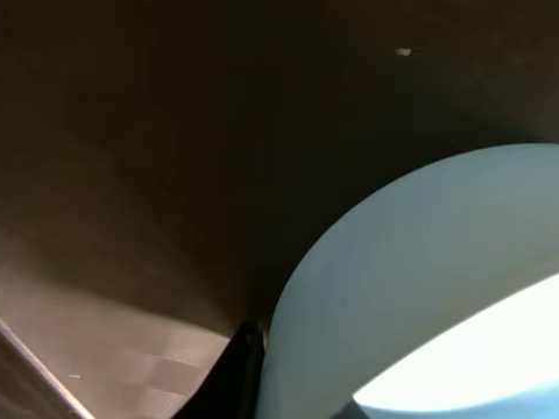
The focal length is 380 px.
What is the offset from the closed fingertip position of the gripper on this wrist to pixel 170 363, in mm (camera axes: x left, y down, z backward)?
(25, 7, -3)

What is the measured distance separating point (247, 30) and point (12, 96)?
42 mm

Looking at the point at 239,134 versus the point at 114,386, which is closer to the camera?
the point at 239,134

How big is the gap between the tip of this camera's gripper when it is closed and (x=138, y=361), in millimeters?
33

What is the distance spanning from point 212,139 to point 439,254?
45mm

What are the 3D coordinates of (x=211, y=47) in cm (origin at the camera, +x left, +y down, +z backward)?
(1.2, -2.8, -6.4)

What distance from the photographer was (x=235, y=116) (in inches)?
2.76

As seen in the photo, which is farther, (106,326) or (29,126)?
(106,326)

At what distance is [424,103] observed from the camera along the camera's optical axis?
0.240 ft

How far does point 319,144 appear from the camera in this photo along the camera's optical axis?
7.5 centimetres

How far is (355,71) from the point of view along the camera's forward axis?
0.226 ft

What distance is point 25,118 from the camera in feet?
0.215

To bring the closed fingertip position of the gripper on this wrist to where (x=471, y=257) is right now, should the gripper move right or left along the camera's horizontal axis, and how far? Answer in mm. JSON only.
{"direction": "right", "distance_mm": 34}

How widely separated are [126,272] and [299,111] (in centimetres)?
5.2

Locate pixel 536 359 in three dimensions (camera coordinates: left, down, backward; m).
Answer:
(-0.076, 0.044, -0.113)

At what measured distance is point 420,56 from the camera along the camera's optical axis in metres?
0.069

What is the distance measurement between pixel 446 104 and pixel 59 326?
99 millimetres

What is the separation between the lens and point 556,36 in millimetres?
70

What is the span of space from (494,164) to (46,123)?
0.084m

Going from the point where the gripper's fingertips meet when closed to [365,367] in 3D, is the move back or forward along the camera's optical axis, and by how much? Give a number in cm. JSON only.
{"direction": "back", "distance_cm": 3.7}

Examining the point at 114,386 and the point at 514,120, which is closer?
the point at 514,120

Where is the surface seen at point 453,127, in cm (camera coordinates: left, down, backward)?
(-3.5, -1.6, -7.6)

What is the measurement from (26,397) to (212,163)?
0.084m

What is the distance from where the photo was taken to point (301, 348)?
2.77 inches

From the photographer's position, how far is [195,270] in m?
0.085
